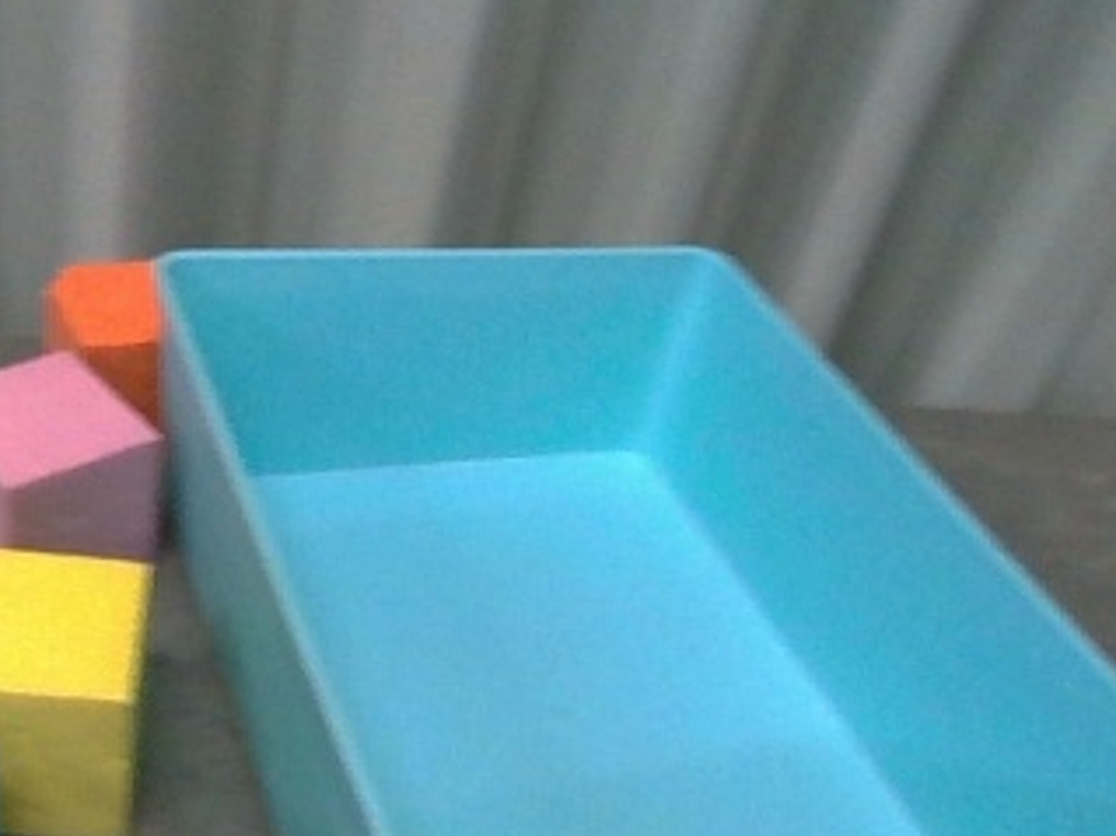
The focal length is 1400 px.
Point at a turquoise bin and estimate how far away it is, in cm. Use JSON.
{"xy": [711, 792], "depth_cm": 49.1}
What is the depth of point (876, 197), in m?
0.671
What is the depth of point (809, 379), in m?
0.534
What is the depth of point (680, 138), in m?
0.636
